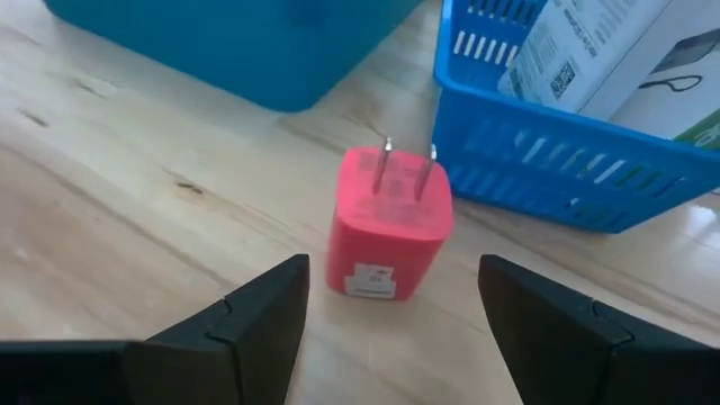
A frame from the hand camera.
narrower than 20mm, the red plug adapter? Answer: no
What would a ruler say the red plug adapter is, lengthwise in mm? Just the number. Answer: 49
